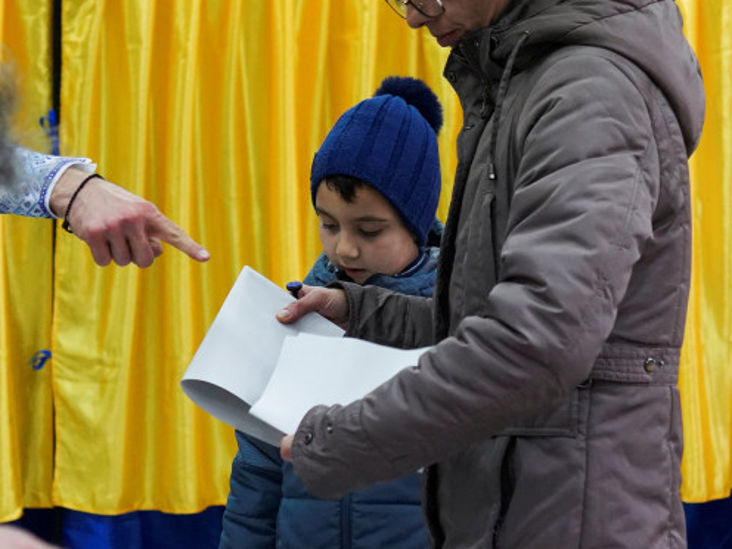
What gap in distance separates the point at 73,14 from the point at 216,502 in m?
1.13

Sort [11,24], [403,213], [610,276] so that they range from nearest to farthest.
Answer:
[610,276] → [403,213] → [11,24]

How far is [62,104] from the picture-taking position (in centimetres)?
334

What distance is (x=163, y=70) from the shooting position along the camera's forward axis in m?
3.38

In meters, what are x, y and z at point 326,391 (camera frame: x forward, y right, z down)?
(1.60, -0.04, 0.12)

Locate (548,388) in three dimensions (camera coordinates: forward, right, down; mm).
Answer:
(1433, 170, 108)

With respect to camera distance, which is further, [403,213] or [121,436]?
[121,436]

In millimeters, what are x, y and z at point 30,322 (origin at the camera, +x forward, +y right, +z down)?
(3382, -761, 108)

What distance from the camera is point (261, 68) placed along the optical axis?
3381 mm

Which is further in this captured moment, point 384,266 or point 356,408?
point 384,266

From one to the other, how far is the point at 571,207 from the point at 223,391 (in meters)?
0.44

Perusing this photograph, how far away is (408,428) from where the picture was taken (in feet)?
4.71

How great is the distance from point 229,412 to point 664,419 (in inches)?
18.7

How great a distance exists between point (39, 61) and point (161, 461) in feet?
3.07

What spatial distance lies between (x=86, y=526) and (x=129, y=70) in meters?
1.03

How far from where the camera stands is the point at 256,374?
5.48ft

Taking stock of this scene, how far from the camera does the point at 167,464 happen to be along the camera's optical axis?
11.1 feet

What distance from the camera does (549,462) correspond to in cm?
150

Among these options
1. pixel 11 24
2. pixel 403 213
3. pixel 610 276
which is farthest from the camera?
pixel 11 24

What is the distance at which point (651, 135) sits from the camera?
59.8 inches

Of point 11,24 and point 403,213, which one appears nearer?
point 403,213

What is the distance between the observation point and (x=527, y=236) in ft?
4.70

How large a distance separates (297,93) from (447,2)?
1.77 m
